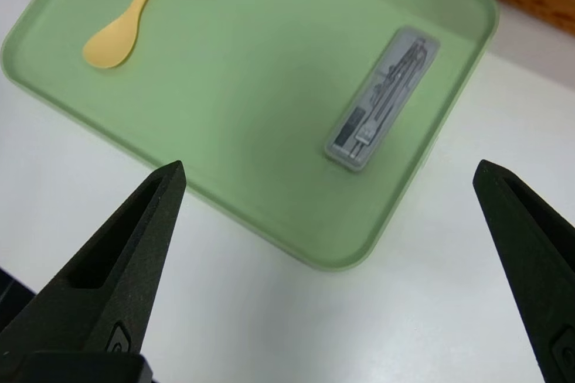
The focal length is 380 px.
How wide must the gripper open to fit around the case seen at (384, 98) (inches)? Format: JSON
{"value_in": 1.5}
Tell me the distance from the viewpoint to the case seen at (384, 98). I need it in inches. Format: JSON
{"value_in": 12.1}
